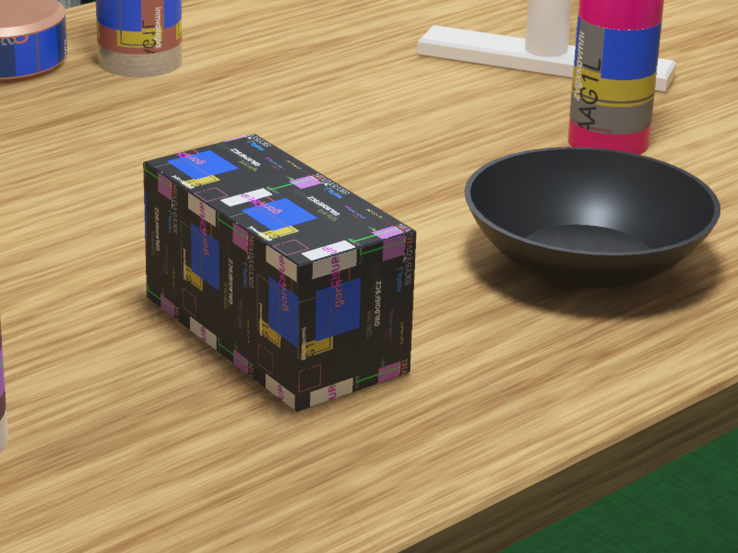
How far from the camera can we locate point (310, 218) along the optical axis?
850mm

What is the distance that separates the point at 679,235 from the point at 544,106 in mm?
208

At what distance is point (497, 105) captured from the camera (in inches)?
45.83

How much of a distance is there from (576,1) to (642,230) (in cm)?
37.6

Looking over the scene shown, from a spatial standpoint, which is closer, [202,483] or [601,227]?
[202,483]

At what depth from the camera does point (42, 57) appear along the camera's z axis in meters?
1.175

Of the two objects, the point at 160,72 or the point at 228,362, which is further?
the point at 160,72

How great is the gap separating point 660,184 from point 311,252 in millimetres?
258

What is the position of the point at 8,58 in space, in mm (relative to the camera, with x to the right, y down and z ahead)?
(-216, -131, 1162)

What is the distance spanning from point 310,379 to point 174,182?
0.378 feet

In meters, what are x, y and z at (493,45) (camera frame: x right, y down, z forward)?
(0.079, -0.145, 1.221)

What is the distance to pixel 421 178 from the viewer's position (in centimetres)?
106.7

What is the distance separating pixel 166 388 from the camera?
85.9 centimetres

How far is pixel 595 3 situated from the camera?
1063 mm

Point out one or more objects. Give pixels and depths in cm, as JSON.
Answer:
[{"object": "box", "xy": [279, 269], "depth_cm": 82.3}]

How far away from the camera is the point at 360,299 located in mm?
839

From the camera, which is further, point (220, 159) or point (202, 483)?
point (220, 159)

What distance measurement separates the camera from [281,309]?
2.725 ft
